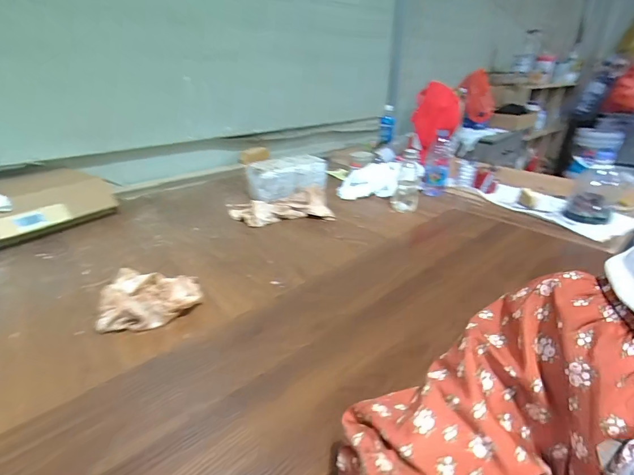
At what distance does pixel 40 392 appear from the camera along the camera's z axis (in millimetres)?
400

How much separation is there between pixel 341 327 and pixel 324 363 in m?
0.079

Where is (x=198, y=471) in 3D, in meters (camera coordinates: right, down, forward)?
(-0.111, 0.221, 0.310)

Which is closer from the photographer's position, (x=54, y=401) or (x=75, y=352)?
(x=54, y=401)

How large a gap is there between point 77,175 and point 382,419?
100.2cm

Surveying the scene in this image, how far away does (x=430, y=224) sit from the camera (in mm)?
820

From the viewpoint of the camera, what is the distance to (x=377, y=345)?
452 millimetres

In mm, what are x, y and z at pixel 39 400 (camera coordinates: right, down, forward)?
(-328, 193, 388)

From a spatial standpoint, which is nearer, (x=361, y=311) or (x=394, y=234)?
(x=361, y=311)

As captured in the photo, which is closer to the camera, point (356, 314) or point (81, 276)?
point (356, 314)

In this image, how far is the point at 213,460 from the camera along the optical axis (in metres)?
0.318

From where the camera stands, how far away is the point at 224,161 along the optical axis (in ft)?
4.342

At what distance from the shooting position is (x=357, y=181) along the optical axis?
3.504 feet

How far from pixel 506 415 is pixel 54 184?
1.058m

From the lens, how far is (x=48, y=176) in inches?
35.29

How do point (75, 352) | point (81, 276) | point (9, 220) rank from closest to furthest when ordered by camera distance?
point (75, 352), point (81, 276), point (9, 220)

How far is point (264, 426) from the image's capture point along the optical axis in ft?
1.142

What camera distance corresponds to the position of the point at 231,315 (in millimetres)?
524

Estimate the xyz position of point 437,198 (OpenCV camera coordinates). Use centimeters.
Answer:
(37.1, -11.9, 101.1)

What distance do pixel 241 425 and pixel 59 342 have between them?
1.076ft

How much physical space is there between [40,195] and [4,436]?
664 millimetres

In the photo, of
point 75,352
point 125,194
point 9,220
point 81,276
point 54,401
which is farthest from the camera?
point 125,194

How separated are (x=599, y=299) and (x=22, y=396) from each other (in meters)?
0.587
